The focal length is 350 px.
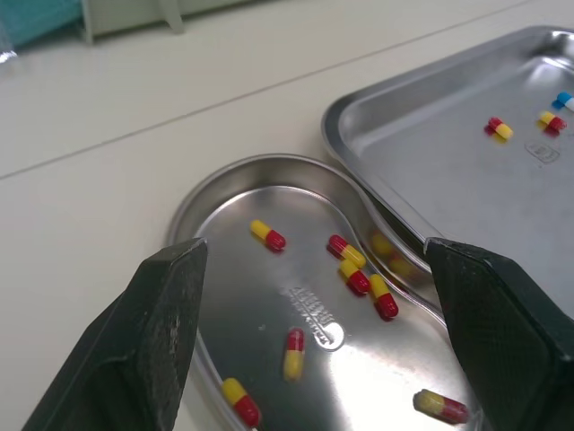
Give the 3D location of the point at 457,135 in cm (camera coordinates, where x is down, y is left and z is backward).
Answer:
(-6.4, -13.1, -27.1)

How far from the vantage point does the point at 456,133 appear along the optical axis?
0.273m

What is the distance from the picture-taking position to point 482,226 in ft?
0.715

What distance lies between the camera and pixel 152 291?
2.62 inches

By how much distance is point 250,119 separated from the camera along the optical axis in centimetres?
27.2

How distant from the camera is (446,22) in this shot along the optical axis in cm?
38.7

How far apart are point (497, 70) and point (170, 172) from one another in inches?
12.14

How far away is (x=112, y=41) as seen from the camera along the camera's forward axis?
1.102ft

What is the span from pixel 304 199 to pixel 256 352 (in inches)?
3.67

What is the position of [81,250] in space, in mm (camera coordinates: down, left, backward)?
(18, 117, -197)

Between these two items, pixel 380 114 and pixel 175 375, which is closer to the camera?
pixel 175 375

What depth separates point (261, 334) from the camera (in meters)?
0.170

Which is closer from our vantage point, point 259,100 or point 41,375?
point 41,375

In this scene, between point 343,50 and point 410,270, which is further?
point 343,50

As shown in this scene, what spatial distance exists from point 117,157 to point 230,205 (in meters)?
0.098

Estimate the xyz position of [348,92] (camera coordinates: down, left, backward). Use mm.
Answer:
(-107, -51, -300)

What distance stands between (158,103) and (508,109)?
0.290 metres

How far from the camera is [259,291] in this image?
0.602 ft

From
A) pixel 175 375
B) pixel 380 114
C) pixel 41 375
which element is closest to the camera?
pixel 175 375

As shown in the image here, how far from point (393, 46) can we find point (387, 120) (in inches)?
4.90

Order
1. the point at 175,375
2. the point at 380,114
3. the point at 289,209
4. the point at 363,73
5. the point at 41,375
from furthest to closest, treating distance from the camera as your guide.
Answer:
the point at 363,73 → the point at 380,114 → the point at 289,209 → the point at 41,375 → the point at 175,375

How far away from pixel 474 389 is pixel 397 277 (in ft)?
0.359

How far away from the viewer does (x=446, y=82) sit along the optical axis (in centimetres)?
29.4
